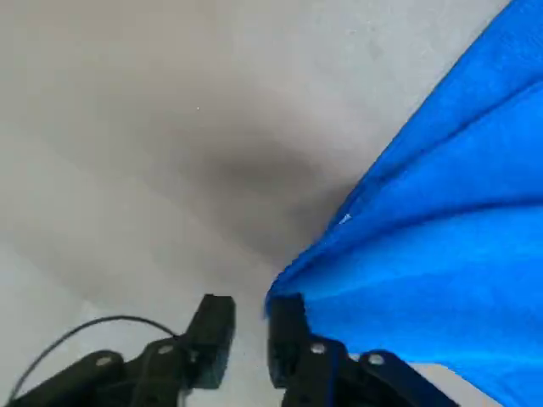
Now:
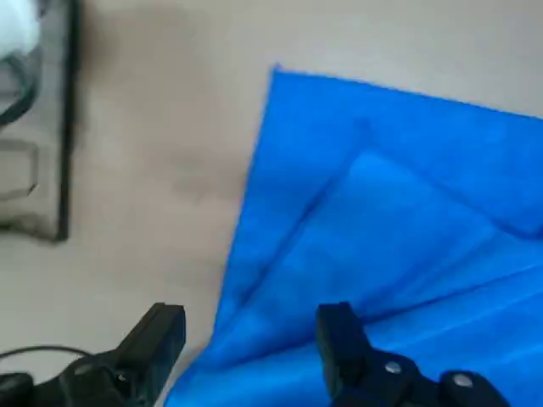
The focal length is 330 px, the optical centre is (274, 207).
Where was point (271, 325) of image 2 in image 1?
[467, 169]
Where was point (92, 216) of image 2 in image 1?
out of view
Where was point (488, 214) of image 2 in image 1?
out of view
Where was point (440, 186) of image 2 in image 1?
out of view
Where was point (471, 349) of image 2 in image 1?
out of view
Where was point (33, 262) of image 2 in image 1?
out of view
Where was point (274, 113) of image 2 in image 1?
out of view
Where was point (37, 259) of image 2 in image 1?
out of view
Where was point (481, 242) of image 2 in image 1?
out of view
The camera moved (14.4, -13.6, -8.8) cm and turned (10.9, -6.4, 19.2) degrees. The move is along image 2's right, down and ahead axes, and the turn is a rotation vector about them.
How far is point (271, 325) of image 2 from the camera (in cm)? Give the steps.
In image 1: (467, 169)
Lens distortion: small
Corrected for the turn = (467, 169) rotated by (-10.9, 6.4, -19.2) degrees = (500, 160)
Shift in x = 500 − 271 = 229 px
Pixels from centre = 500 − 274 = 226 px
Depth = (focal length × move right − pixels from centre × move ahead) ÷ shift = (330 × 14.4 − 226 × (-8.8)) ÷ 229 = (4752 − (-1988.8)) ÷ 229 = 6740.8 ÷ 229 = 29.4 cm
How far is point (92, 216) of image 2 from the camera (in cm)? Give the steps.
In image 1: out of view, so can't triangulate
Depth by eye ≈ 31.0 cm
